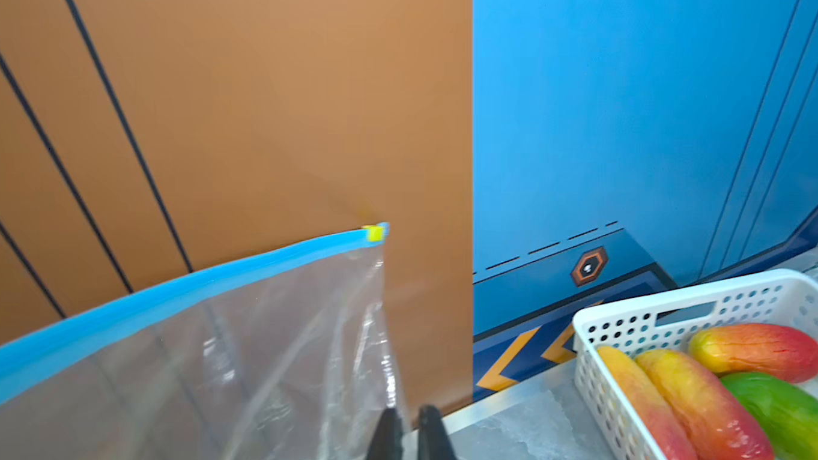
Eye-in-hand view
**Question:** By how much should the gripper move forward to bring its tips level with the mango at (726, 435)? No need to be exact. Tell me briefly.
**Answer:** I'd say 15 cm.

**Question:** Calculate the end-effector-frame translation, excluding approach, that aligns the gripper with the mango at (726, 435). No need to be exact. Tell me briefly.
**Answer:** Move 26 cm right and 23 cm down.

